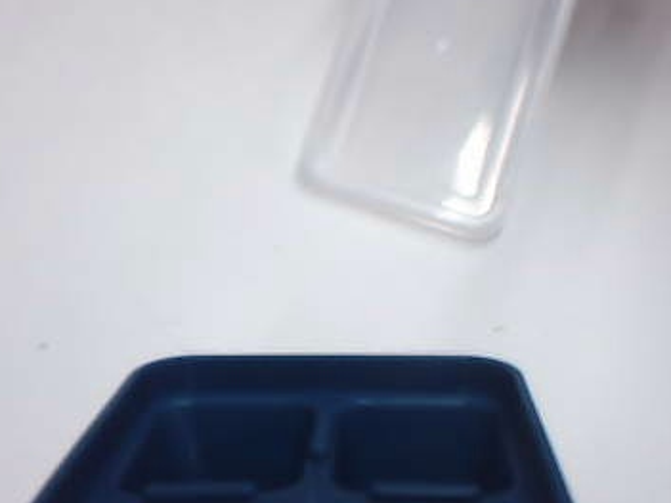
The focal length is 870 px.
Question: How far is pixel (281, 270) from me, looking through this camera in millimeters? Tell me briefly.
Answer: Somewhere near 256 mm.

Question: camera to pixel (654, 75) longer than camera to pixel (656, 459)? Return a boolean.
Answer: True

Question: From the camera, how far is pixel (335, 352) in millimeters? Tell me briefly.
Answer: Depth: 238 mm.

